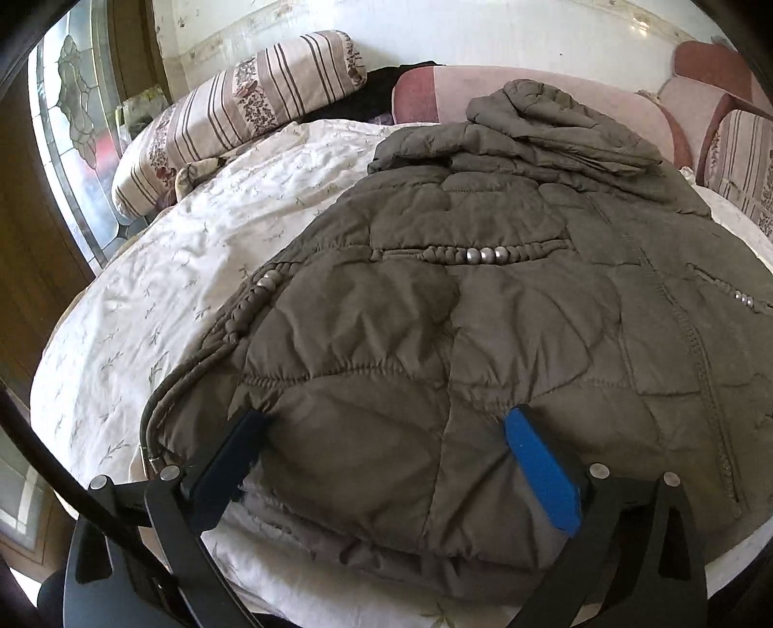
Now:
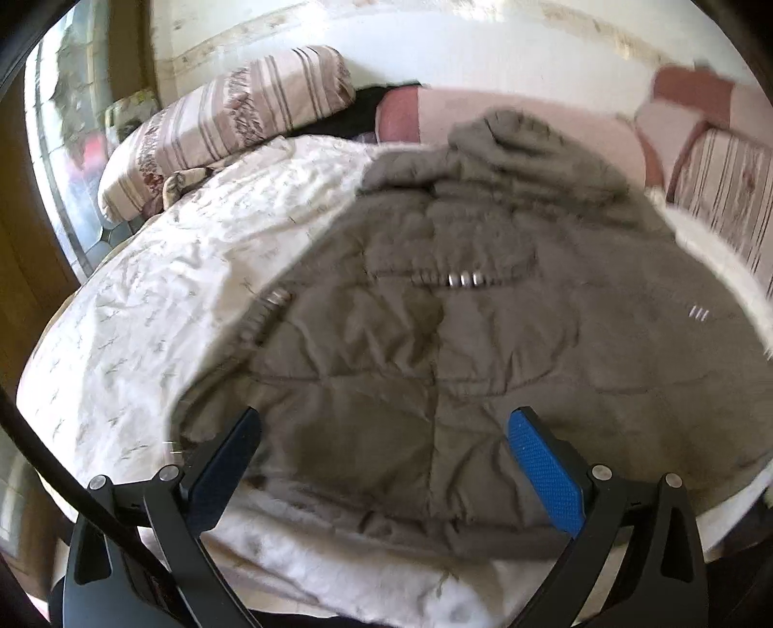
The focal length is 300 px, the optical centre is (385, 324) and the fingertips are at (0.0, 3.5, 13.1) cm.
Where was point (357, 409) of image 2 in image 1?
[349, 417]
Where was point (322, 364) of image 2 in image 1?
[310, 361]
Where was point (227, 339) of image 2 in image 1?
[208, 329]
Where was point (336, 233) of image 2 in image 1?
[341, 208]
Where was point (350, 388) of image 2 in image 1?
[341, 390]
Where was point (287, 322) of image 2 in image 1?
[275, 309]
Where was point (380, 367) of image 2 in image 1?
[380, 364]
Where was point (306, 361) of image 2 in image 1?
[293, 356]
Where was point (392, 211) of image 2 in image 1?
[404, 185]
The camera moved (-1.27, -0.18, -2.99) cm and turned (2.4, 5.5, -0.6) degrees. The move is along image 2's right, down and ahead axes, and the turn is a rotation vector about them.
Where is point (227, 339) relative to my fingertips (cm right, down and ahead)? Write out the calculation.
In image 1: (208, 329)
Lens distortion: too large to triangulate
Estimated depth ≈ 15.4 cm
Right of the camera ≈ -9.0 cm
Down from the camera ≈ 0.9 cm
From the fingertips = (right, down, depth) - fingertips = (-9.0, 0.9, 15.4) - (0.0, 3.5, 13.1) = (-9.0, -2.6, 2.3) cm
Between the fingers? no
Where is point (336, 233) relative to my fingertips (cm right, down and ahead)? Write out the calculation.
In image 1: (341, 208)
Lens distortion: small
With the camera's turn undone = (341, 208) rotated by (-2.4, -5.5, 0.6) degrees = (313, 220)
Disparity in x = 313 - 336 = -23 px
Pixels from centre = 313 - 385 = -72 px
Depth = (focal length × move right - pixels from centre × move ahead) / disparity = (300 × (-1.27) - (-72) × (-2.99)) / (-23) = (-381 - 215.28) / (-23) = -596.28 / (-23) = 25.9 cm
Right of the camera ≈ -4.3 cm
Down from the camera ≈ -8.2 cm
From the fingertips = (right, down, depth) - fingertips = (-4.3, -8.2, 25.9) - (0.0, 3.5, 13.1) = (-4.3, -11.7, 12.8) cm
Between the fingers? no
